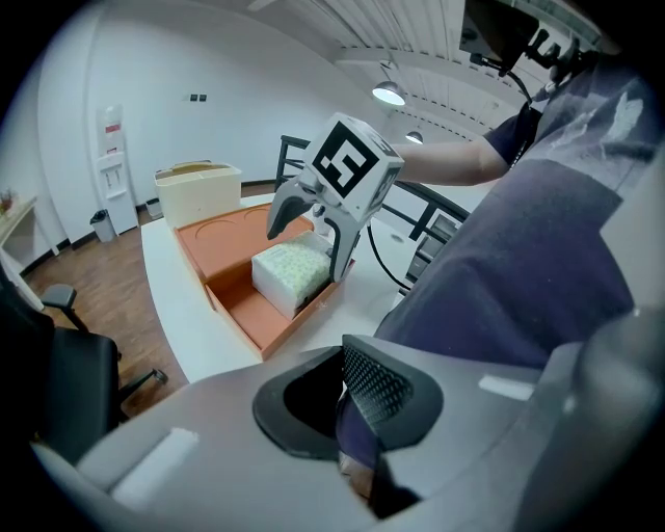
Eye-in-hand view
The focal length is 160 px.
**Tell me the distance from the viewpoint to the orange container at pixel x=223, y=272. Roughly is fine.**
Roughly 0.19 m.

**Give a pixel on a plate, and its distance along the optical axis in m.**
No plate in this image.

